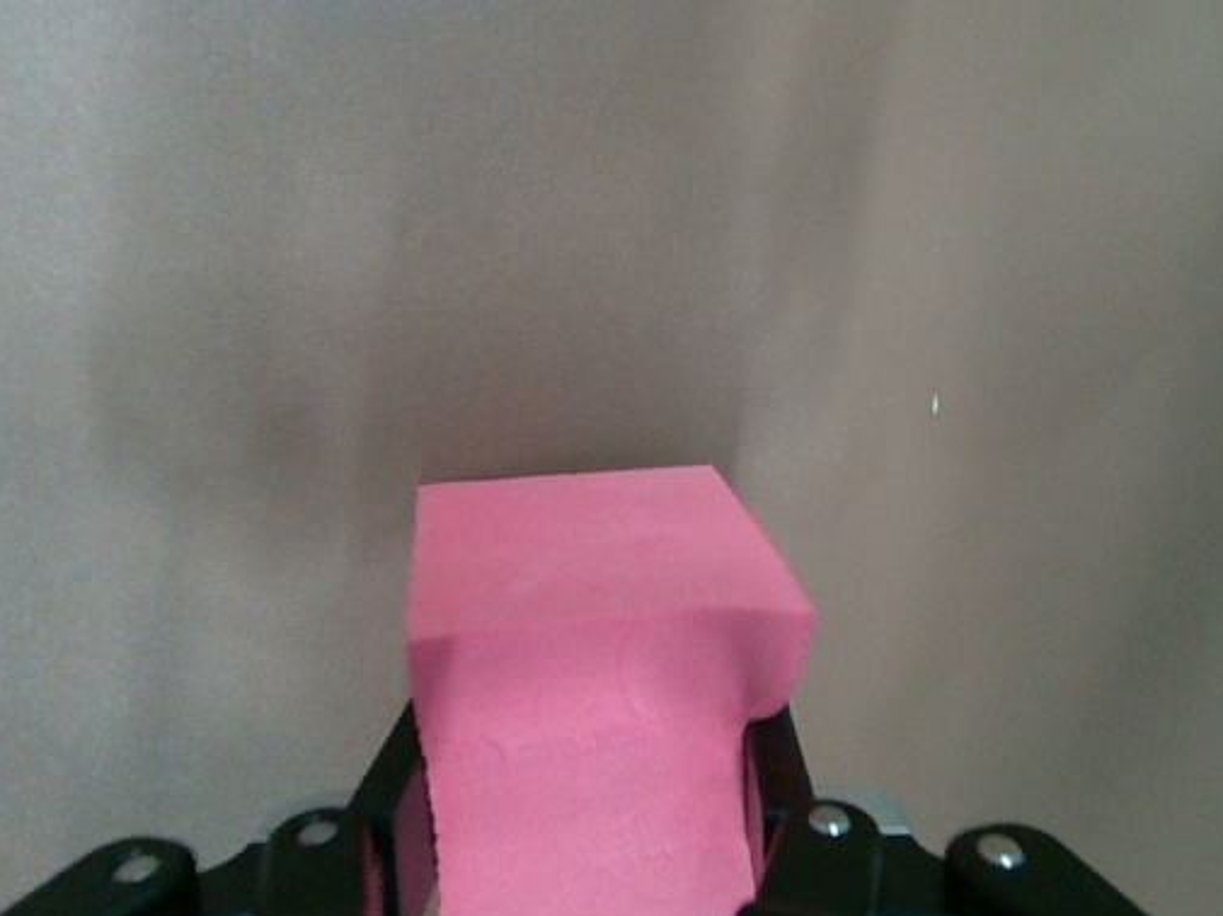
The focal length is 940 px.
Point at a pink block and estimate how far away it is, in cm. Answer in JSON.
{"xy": [609, 619], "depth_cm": 12.6}
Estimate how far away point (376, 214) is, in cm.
16.5
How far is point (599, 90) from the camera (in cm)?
17.8
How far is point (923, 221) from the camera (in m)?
0.220
